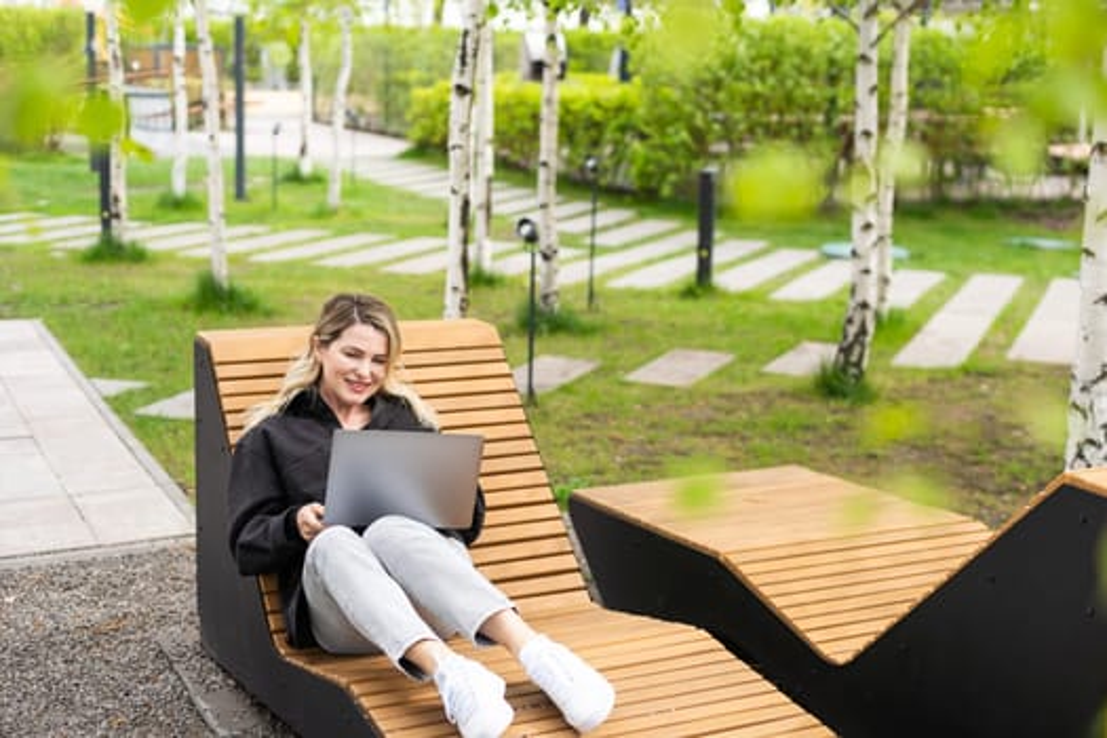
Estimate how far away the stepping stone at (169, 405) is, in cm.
794.1
